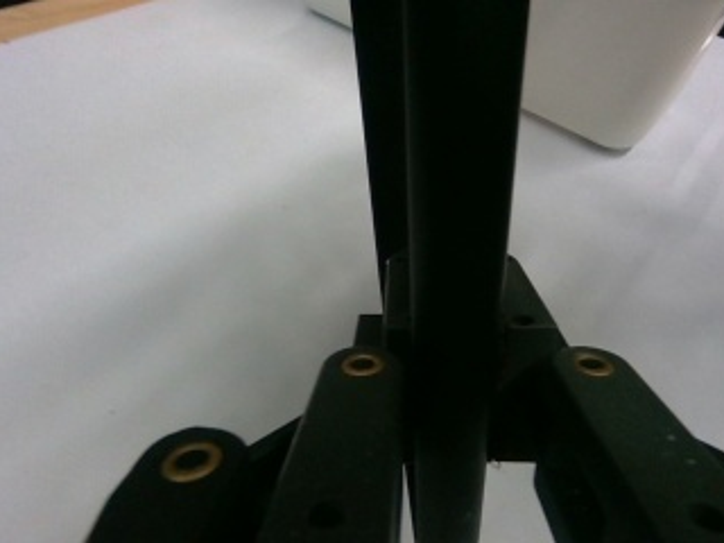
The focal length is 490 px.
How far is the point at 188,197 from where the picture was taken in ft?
0.785

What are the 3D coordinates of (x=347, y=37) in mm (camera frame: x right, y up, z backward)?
(-10, 167, -351)

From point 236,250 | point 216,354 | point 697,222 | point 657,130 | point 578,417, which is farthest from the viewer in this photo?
point 657,130

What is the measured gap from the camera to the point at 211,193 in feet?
0.792

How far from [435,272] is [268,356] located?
13.2 centimetres

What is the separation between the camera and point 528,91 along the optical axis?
28.3 centimetres

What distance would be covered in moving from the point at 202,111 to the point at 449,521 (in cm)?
26.3

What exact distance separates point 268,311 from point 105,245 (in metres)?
0.079

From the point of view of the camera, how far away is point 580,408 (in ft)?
0.206

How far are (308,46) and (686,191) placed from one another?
0.257 metres

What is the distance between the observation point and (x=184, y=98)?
0.962 feet

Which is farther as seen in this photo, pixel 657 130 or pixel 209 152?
pixel 657 130

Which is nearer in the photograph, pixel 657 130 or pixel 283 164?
pixel 283 164

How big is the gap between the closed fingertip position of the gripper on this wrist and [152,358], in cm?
12.1

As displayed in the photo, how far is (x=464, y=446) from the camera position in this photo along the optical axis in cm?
7.8

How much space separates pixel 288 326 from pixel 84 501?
0.083 meters

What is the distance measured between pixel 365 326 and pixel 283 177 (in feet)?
0.552

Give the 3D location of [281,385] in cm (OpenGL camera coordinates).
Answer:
(-2.8, -4.1, -17.8)

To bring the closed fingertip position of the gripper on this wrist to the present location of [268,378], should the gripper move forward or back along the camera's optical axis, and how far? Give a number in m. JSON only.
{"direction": "forward", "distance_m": 0.067}

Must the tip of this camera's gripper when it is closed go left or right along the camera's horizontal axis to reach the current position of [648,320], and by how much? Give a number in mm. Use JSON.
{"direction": "right", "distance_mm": 104}

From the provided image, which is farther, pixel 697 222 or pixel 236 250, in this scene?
pixel 697 222

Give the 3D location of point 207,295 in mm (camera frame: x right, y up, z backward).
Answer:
(-62, -10, -203)

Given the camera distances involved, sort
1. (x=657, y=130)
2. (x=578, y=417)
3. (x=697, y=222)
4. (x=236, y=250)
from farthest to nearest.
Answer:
(x=657, y=130)
(x=697, y=222)
(x=236, y=250)
(x=578, y=417)

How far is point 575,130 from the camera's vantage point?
0.280 m

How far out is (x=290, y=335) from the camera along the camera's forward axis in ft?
0.628

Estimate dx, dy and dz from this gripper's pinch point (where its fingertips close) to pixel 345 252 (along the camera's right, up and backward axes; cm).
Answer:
(-2.6, 1.6, -10.8)

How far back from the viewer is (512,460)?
81 mm
